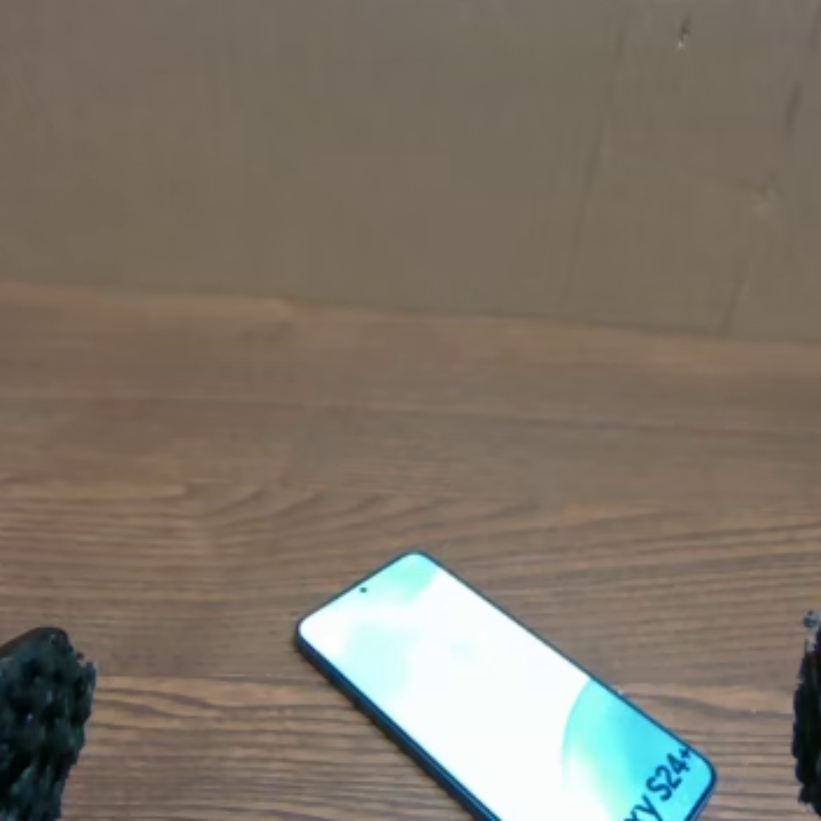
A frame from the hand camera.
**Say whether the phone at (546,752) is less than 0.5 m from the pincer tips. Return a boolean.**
true

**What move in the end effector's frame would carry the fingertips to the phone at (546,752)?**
right by 0.035 m / down by 0.162 m / forward by 0.119 m

